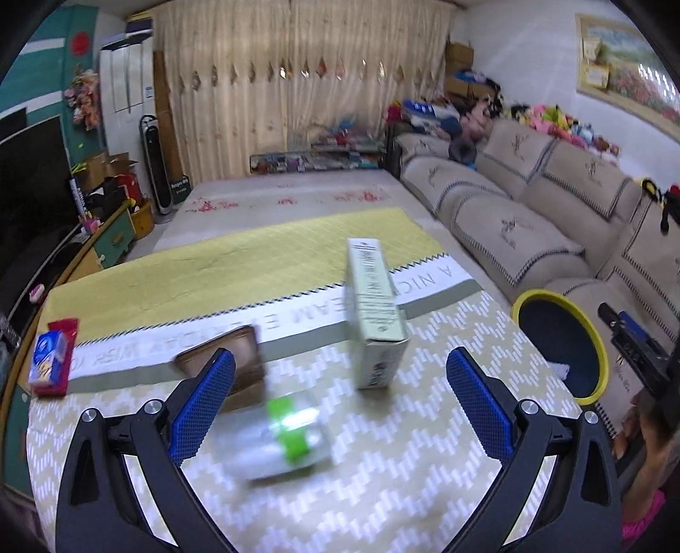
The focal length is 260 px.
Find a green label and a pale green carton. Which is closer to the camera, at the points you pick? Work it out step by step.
Green label: pixel (284, 433), depth ≈ 12.7 cm
Pale green carton: pixel (373, 315), depth ≈ 16.9 cm
Compare the depths: 12.7 < 16.9
Closer: green label
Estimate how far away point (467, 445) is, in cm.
15.8
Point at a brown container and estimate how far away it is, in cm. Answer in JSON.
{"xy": [247, 355], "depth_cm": 15.9}
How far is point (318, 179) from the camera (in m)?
2.031
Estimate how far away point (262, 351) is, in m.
0.224
